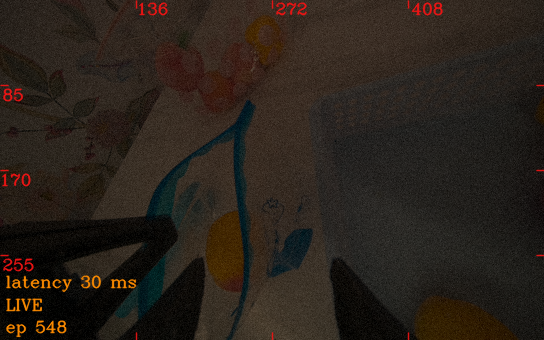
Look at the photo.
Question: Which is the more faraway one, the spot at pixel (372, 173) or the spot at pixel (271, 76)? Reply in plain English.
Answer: The spot at pixel (271, 76), I'd say.

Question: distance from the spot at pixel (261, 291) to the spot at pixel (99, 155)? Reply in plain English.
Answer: 19.2in or so.

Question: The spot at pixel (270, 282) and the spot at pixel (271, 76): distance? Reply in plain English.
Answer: Straight line: 11.8in.

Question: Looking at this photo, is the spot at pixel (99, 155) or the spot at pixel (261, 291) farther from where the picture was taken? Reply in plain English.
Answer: The spot at pixel (99, 155) is more distant.

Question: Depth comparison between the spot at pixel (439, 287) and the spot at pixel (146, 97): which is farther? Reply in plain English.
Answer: The spot at pixel (146, 97) is more distant.

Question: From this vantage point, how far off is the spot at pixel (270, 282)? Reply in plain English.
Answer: 9.7in or so.

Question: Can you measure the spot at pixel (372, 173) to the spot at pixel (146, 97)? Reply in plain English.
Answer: roughly 21.5in

